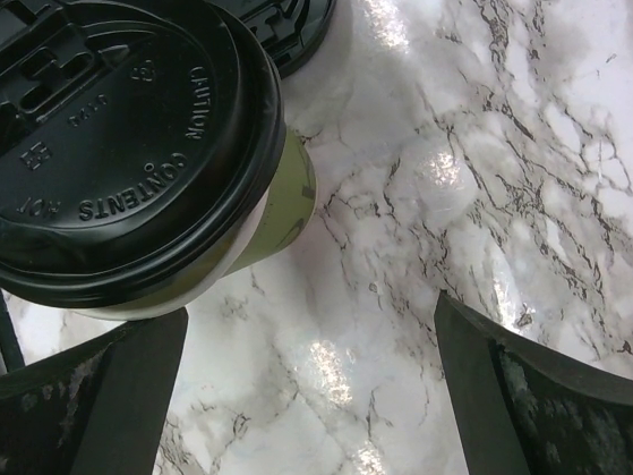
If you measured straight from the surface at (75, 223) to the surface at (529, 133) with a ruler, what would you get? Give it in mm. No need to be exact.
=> around 183 mm
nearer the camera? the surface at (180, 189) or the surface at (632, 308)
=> the surface at (180, 189)
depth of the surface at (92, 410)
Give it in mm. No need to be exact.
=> around 91 mm
